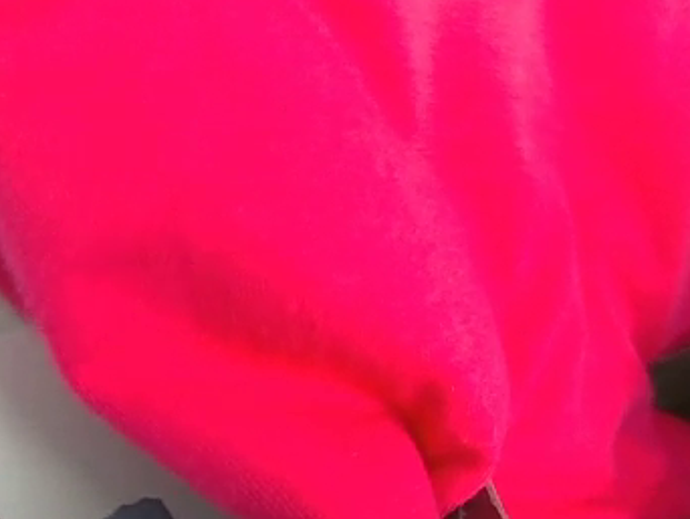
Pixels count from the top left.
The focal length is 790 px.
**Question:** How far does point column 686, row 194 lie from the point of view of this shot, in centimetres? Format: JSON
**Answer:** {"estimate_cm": 17.9}

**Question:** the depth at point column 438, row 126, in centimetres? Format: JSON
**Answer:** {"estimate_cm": 14.5}

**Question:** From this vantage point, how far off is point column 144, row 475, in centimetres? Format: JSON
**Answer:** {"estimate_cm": 12.3}

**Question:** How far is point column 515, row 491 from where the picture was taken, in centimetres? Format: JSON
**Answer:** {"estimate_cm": 14.5}

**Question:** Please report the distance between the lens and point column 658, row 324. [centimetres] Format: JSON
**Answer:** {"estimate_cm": 18.1}

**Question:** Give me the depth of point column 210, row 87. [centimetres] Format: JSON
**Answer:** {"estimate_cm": 11.9}

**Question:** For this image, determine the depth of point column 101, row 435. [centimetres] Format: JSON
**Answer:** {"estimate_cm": 12.0}

